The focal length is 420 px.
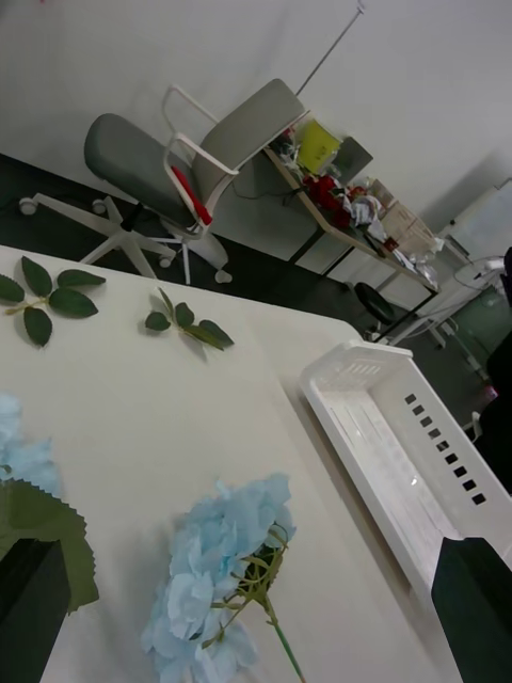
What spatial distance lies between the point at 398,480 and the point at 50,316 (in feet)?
1.92

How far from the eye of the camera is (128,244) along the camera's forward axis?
1749 mm

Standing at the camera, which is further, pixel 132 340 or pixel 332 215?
pixel 332 215

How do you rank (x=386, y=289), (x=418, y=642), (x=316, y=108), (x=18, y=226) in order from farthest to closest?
1. (x=386, y=289)
2. (x=316, y=108)
3. (x=18, y=226)
4. (x=418, y=642)

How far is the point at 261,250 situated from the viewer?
9.795ft

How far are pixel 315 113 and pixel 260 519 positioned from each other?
7.899 feet

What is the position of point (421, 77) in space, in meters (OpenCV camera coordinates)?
(0.963, -1.517, 2.370)

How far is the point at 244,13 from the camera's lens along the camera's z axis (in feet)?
5.67

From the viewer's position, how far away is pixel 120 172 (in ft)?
4.54

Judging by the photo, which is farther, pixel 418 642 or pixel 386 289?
pixel 386 289

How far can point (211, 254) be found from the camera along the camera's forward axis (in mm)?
2406

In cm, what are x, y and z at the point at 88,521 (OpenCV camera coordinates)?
(-13.1, 14.2, 32.8)

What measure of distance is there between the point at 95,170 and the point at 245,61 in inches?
39.45

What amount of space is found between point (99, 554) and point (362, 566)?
335 mm

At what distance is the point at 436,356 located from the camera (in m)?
4.45

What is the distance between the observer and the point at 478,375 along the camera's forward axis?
504.6 centimetres

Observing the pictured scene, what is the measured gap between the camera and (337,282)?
3.93 meters

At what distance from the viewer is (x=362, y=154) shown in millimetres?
2466

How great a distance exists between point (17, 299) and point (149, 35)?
1.71m

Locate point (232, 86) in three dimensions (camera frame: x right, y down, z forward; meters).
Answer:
(-0.102, -1.199, 1.950)

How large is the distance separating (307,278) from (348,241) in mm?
1469

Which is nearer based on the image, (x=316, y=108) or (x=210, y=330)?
(x=210, y=330)

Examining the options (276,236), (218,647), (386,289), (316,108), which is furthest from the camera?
(386,289)
